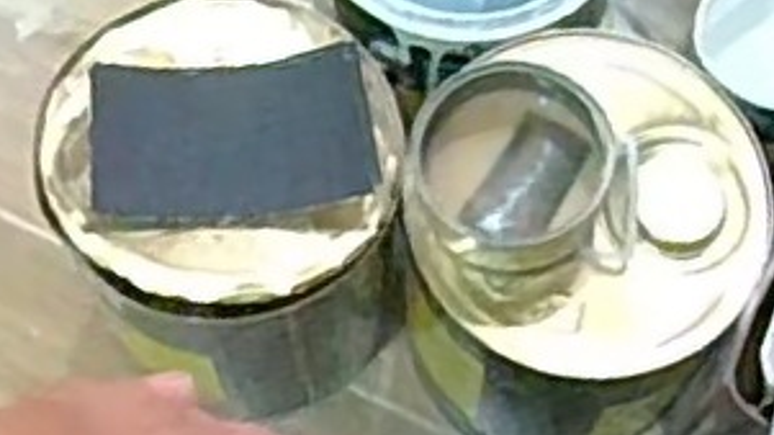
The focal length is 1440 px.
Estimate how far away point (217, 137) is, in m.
0.631
